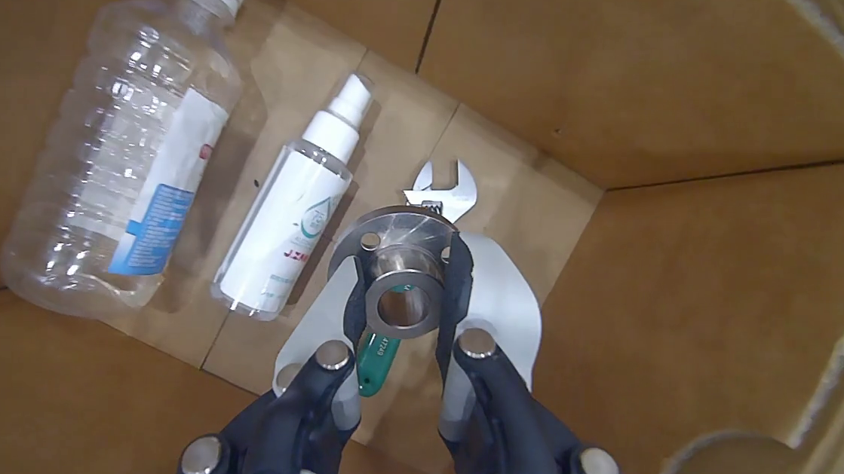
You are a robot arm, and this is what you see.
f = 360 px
A ruler laid along the white spray bottle would read about 136 millimeters.
The breadth of the white spray bottle is about 37 millimeters.
In the depth comparison of the adjustable wrench and the metal flanged fitting, the closer one is the metal flanged fitting.
The metal flanged fitting near x=401, y=290 and the white spray bottle near x=294, y=214 sit about 87 millimeters from each other.
